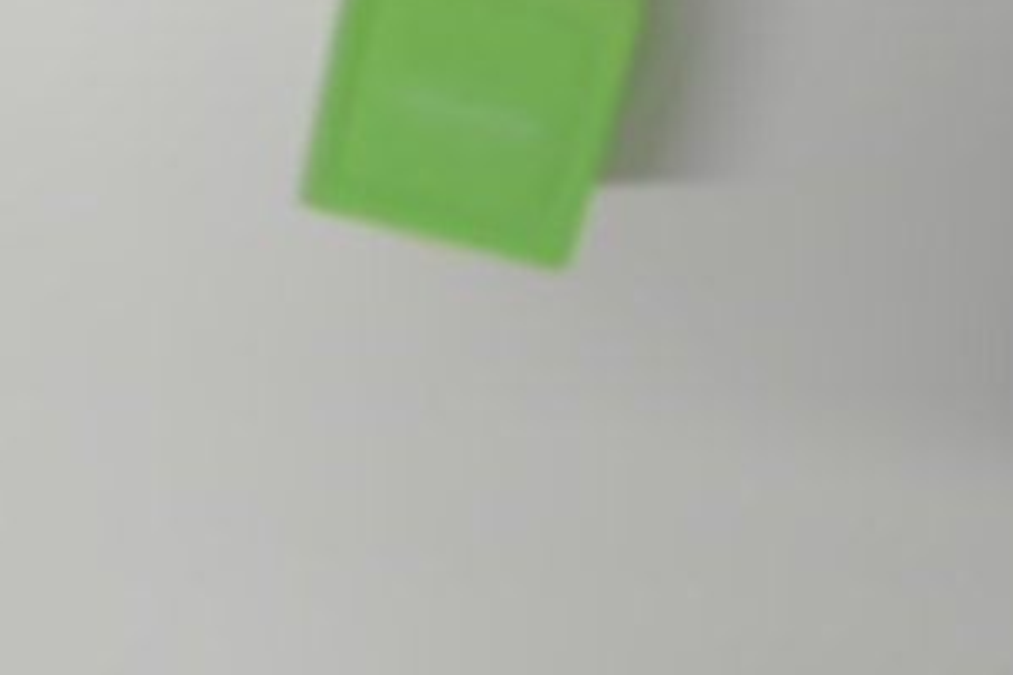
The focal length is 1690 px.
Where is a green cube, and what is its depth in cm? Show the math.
Pixel: (488, 28)
Edge pixels: (335, 37), (615, 107)
Size in the image = √((615 - 335)² + (107 - 37)²) = 289 px
Physical size ≈ 5.4 cm
Depth = focal length × physical size / size in the image = 1690 × 5.4 / 289 = 31.6 cm
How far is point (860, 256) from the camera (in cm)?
38.0
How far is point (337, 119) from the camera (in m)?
0.320
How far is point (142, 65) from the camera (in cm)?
37.1
